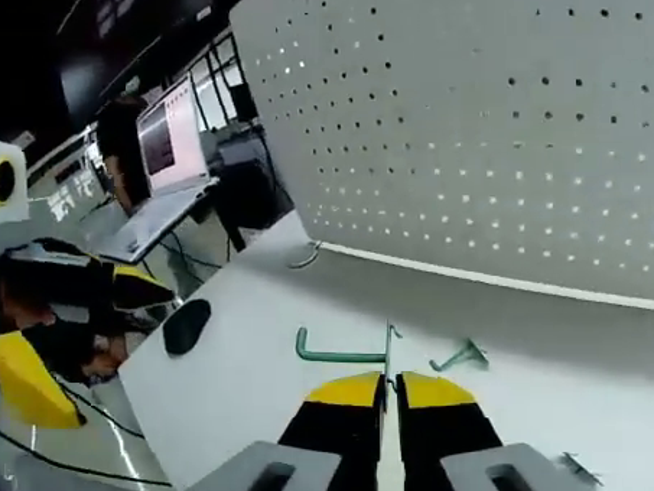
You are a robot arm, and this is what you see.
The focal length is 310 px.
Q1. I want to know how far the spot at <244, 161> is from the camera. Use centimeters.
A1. 259.8

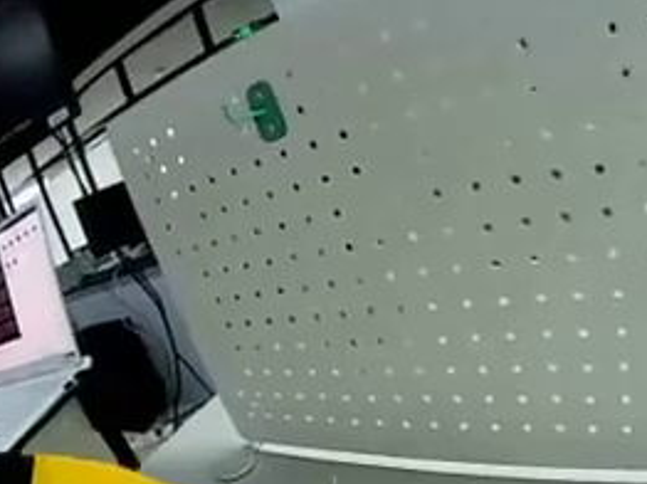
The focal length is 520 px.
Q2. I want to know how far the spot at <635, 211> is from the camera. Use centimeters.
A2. 25.8

